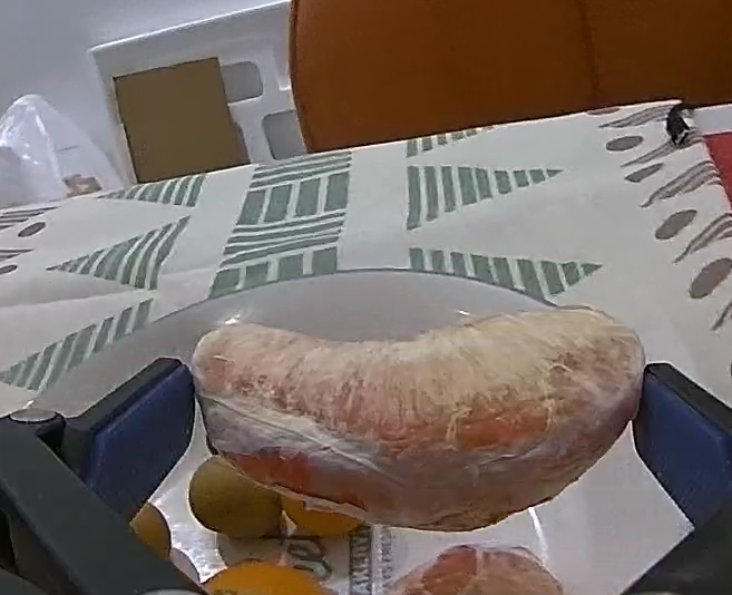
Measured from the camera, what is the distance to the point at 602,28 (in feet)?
2.12

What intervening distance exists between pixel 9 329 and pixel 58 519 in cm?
33.2

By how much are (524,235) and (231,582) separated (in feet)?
0.66

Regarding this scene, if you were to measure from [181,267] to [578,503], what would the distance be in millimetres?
232

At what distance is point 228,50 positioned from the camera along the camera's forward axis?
1634 mm

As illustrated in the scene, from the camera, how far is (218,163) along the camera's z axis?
1.73 meters

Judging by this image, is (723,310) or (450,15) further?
(450,15)

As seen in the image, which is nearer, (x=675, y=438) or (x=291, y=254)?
(x=675, y=438)

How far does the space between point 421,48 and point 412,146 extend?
0.682 ft

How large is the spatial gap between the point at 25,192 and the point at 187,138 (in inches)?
14.37

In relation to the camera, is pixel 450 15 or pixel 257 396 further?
pixel 450 15

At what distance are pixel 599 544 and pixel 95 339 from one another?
0.24 metres

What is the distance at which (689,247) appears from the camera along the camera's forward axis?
0.950 feet

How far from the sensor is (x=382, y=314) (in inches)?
10.61

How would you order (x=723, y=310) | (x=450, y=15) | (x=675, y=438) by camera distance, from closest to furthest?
(x=675, y=438) < (x=723, y=310) < (x=450, y=15)

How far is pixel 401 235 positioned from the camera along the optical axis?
358 millimetres

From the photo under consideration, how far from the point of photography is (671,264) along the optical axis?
0.29 meters

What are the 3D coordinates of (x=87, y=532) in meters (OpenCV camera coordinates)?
(-0.025, 0.022, 0.071)

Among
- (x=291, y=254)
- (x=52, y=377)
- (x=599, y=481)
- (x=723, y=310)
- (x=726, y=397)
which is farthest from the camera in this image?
(x=291, y=254)

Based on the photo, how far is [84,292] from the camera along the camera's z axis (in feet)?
1.27

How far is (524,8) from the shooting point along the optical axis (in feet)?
2.08

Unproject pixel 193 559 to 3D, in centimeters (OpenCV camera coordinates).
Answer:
(-5.1, 7.9, 23.5)

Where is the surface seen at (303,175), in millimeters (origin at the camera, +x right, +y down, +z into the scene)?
(-34, -65, 442)
